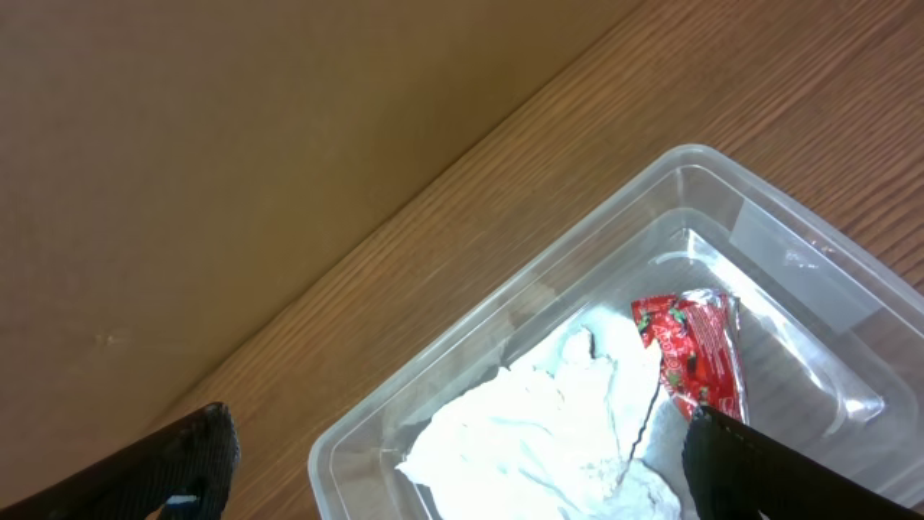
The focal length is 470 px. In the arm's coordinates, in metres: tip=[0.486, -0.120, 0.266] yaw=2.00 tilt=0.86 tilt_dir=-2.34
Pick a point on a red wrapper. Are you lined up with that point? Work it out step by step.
Red wrapper: pixel (687, 322)
Going straight down, the gripper lands at: (605, 433)
Error right in the image ≈ 0.059 m
Error up in the image ≈ 0.069 m
Image right, in the arm's axes = (cos(yaw), sin(yaw)) = (cos(2.00), sin(2.00)) = (-0.416, 0.909)
Image up, in the arm's axes = (-sin(yaw), cos(yaw)) = (-0.909, -0.416)
Move = error right * image right + error up * image up = 0.059 * (-0.416, 0.909) + 0.069 * (-0.909, -0.416) = (-0.087, 0.025) m
Target = tip + move = (0.486, -0.120) + (-0.087, 0.025) = (0.399, -0.095) m
Length of the move = sqrt((-0.087)^2 + 0.025^2) = 0.091 m
Lined up (within 0.02 m)? 0.091 >= 0.02, so no
